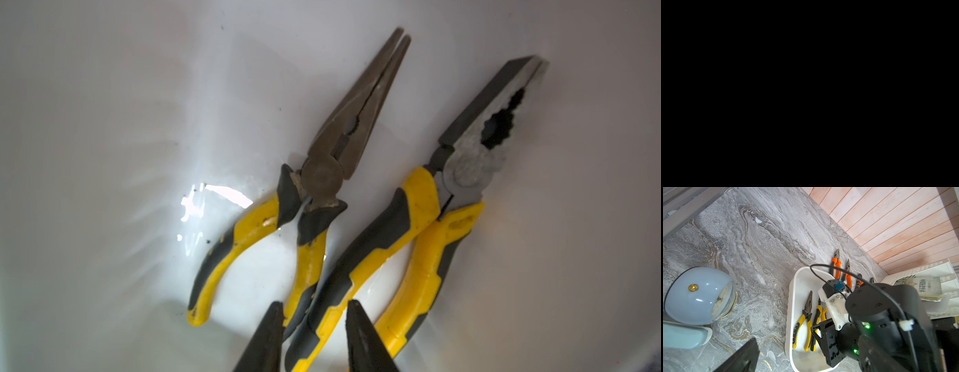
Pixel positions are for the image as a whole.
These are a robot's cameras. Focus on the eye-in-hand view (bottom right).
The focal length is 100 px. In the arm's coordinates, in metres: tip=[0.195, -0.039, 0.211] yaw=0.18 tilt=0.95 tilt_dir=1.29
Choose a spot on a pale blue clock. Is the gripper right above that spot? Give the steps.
Pale blue clock: pixel (699, 296)
Going straight down, the gripper lands at: (765, 328)
Error right in the picture: about -0.110 m
Error up in the picture: about 0.048 m
Picture right, in the arm's axes = (cos(yaw), sin(yaw)) = (cos(0.18), sin(0.18)) = (0.984, 0.179)
Picture up, in the arm's axes = (-sin(yaw), cos(yaw)) = (-0.179, 0.984)
Move = error right * picture right + error up * picture up = -0.110 * (0.984, 0.179) + 0.048 * (-0.179, 0.984) = (-0.117, 0.028) m
Goal = tip + move = (0.195, -0.039) + (-0.117, 0.028) = (0.078, -0.011) m
Length of the move = sqrt((-0.117)^2 + 0.028^2) = 0.120 m
Lined up (within 0.02 m)? 0.120 >= 0.02, so no
